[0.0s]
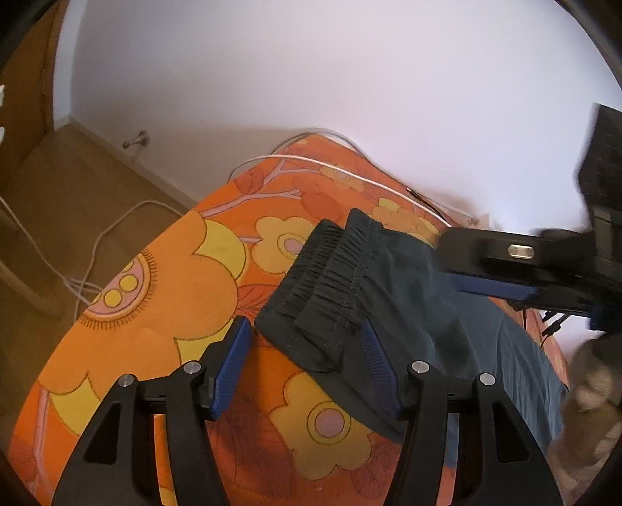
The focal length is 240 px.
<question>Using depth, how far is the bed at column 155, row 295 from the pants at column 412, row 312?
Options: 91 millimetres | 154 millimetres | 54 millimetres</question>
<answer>154 millimetres</answer>
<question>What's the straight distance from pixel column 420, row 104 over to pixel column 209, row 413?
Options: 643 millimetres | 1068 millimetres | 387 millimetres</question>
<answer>387 millimetres</answer>
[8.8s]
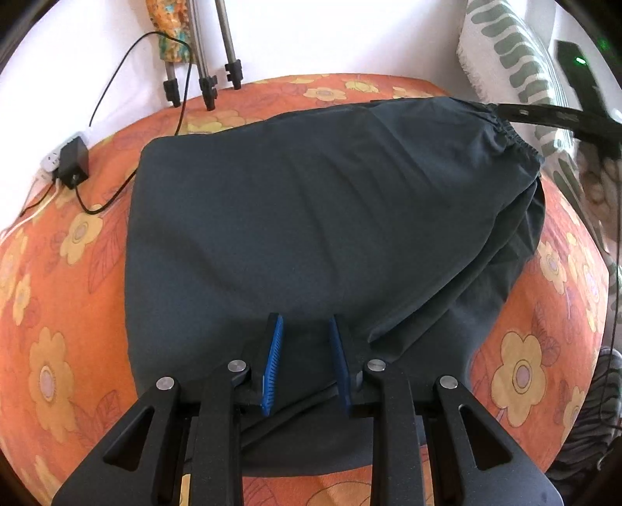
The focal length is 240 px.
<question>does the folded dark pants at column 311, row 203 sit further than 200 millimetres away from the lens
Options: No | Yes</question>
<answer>No</answer>
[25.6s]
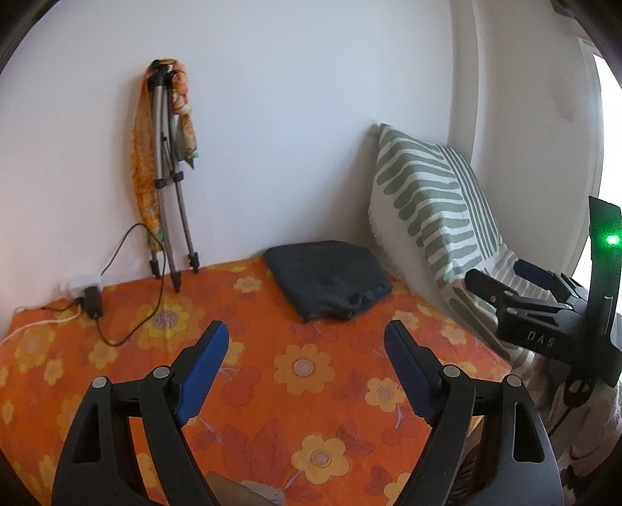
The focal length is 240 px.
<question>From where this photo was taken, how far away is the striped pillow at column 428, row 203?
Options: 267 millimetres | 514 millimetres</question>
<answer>514 millimetres</answer>
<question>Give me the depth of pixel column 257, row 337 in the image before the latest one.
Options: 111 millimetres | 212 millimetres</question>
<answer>111 millimetres</answer>
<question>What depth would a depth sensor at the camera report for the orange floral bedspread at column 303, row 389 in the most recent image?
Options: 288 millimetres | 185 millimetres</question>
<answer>288 millimetres</answer>
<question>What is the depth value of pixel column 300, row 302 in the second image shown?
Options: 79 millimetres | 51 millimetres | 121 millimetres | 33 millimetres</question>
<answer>121 millimetres</answer>
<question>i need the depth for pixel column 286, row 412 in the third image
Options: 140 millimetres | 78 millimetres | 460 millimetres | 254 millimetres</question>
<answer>254 millimetres</answer>
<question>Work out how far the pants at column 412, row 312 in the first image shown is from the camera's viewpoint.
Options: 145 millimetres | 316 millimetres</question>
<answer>145 millimetres</answer>
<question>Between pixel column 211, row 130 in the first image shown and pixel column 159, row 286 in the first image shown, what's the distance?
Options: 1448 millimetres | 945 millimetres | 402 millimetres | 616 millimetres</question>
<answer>402 millimetres</answer>
